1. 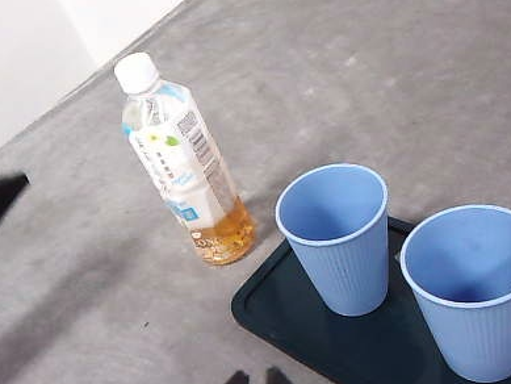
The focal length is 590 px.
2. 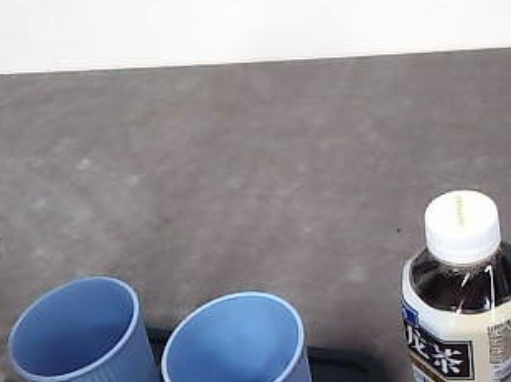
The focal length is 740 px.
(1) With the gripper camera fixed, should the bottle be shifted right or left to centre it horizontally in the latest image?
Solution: left
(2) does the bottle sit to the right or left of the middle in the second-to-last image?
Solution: left
